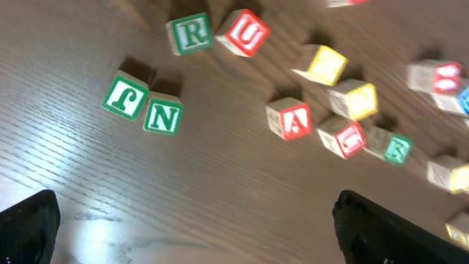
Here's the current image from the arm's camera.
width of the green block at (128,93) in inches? 1
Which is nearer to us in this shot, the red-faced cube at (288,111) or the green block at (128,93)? green block
